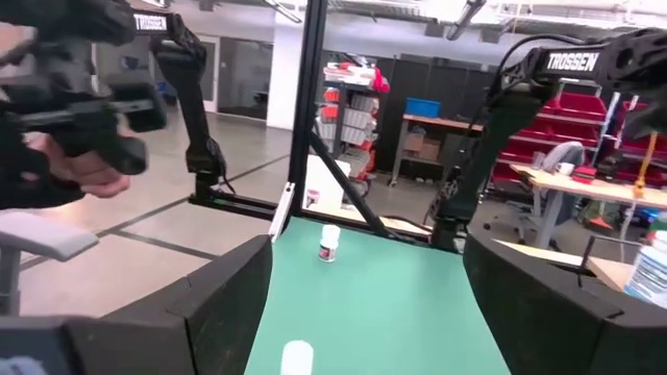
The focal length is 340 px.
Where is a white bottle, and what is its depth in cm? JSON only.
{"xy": [329, 229], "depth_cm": 65.9}
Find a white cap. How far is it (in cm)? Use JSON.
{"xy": [297, 350], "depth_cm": 35.6}
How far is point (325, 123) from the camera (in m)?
2.753
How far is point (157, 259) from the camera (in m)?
2.052
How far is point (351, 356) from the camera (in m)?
0.435
